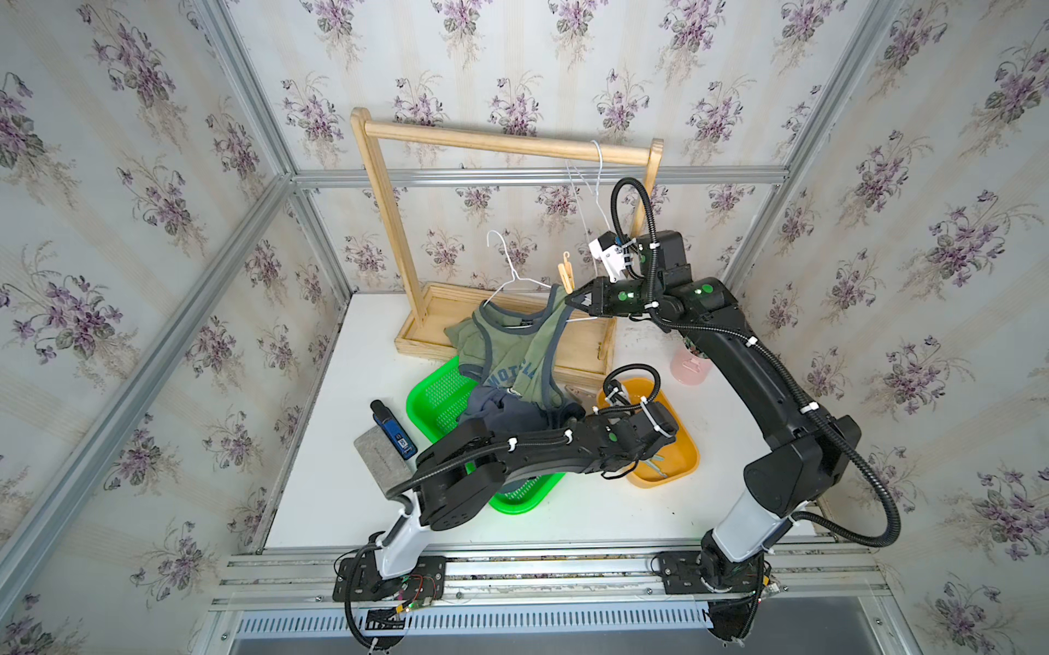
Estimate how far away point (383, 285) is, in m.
1.253
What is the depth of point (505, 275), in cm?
122.9
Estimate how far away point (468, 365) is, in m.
0.954
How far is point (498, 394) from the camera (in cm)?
89.6
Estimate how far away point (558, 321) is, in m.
0.780
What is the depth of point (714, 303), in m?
0.549
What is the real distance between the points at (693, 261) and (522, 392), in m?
0.719
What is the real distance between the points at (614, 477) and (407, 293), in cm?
66.7
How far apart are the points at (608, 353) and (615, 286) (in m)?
0.389
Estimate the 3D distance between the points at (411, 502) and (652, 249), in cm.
48.3
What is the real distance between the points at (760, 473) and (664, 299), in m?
0.251
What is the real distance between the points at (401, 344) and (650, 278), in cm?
70.2
